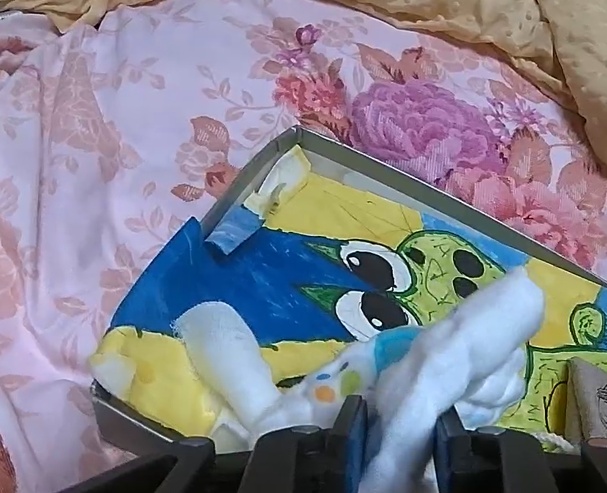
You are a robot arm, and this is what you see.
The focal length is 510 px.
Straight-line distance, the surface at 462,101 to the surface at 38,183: 33.0 cm.
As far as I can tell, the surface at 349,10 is 43.1 cm from the camera.
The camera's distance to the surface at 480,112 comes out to 40.4 cm.
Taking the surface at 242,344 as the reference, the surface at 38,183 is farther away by 6.6 cm.
